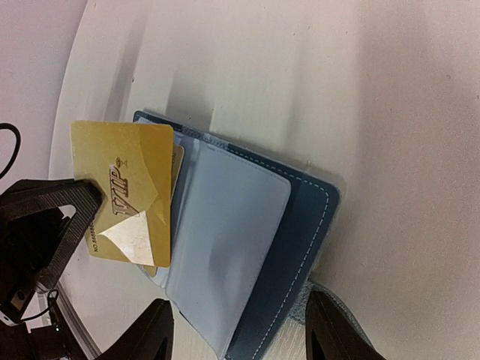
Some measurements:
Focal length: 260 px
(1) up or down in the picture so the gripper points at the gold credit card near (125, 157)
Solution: up
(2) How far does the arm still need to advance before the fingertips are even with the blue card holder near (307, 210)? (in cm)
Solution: ~1.5cm
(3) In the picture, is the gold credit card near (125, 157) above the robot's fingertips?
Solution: yes
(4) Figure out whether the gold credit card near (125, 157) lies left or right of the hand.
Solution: left
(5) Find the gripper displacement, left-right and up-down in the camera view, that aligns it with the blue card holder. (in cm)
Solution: 2.7cm to the right, 3.9cm up
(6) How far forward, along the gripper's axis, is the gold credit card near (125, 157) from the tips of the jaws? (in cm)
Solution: ~5.2cm
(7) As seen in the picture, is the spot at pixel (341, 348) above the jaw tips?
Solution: no
